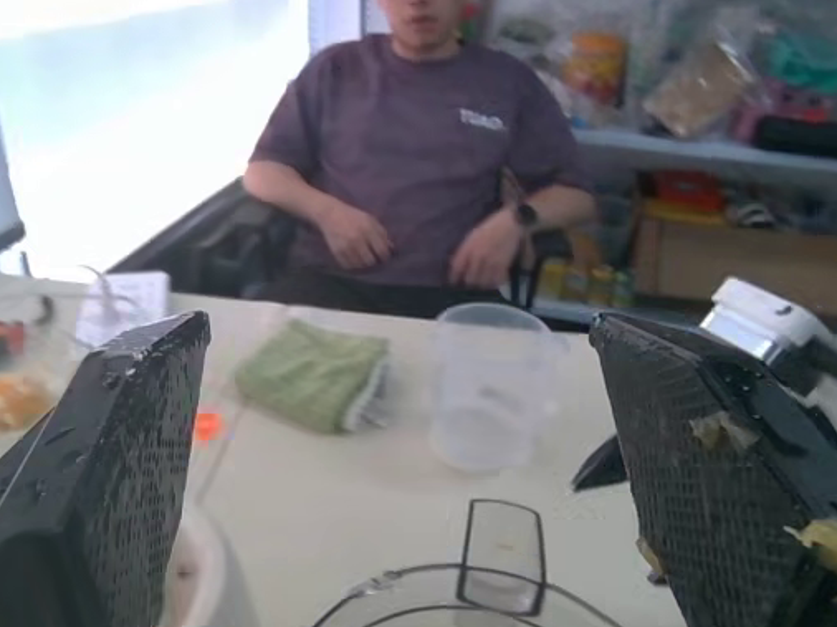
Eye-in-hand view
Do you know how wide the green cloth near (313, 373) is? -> About 4.7 in
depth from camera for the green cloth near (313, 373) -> About 23.9 in
